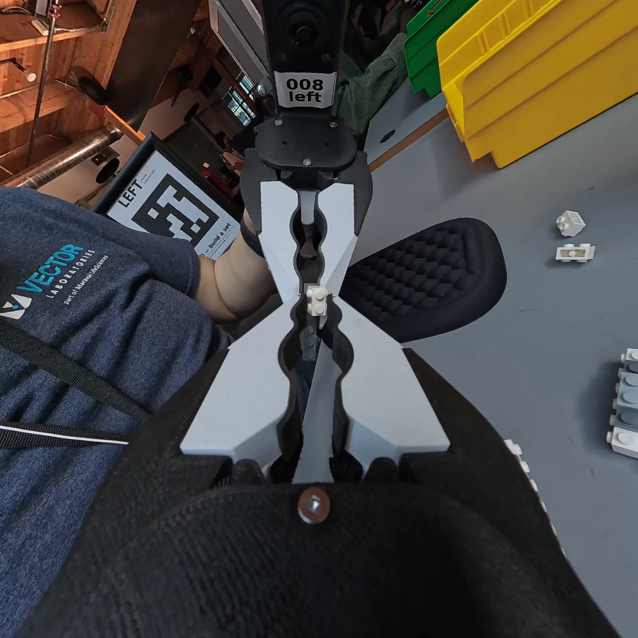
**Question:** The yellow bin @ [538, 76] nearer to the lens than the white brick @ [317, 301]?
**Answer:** No.

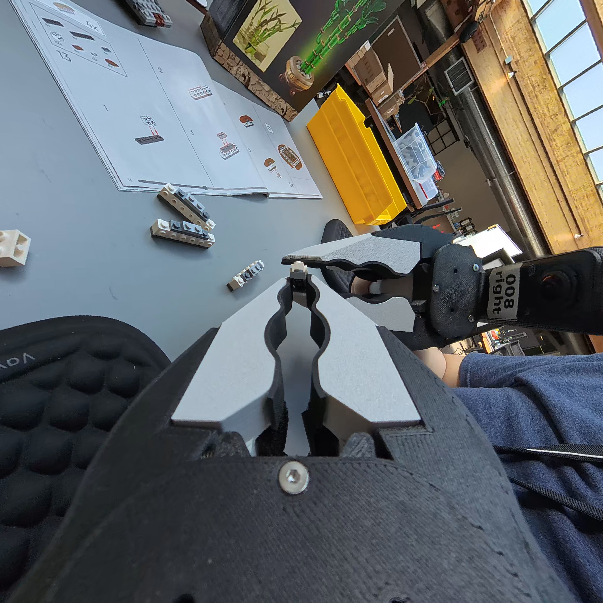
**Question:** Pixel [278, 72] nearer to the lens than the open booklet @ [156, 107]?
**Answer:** No.

